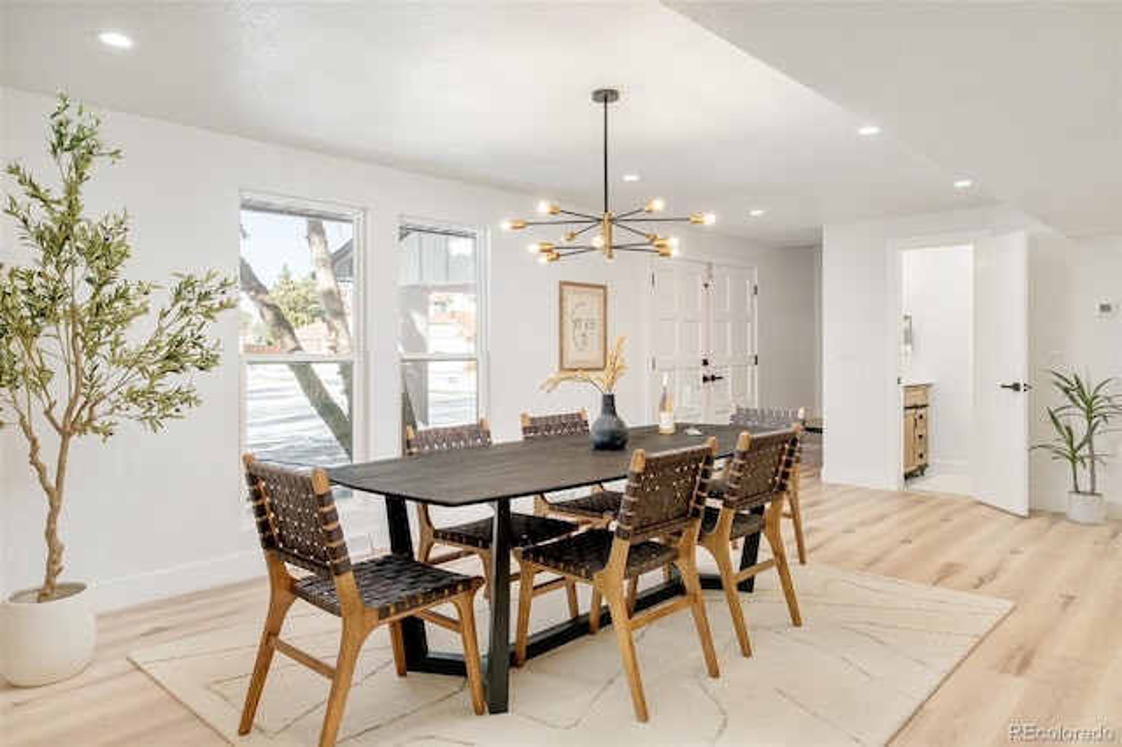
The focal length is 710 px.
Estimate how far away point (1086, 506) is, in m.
5.016
